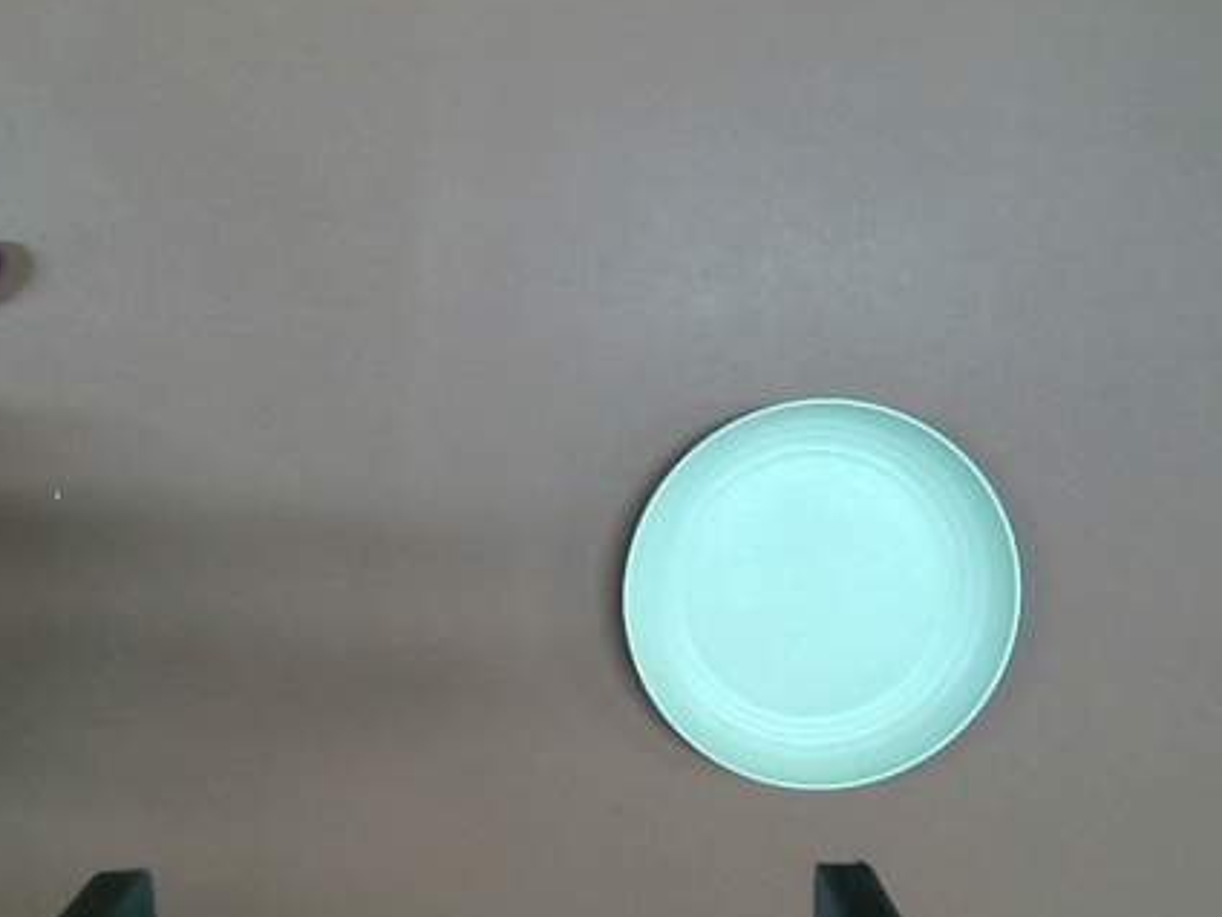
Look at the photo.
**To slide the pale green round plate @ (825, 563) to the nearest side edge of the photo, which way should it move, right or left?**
Right

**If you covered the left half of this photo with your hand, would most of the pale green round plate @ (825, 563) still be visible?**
Yes

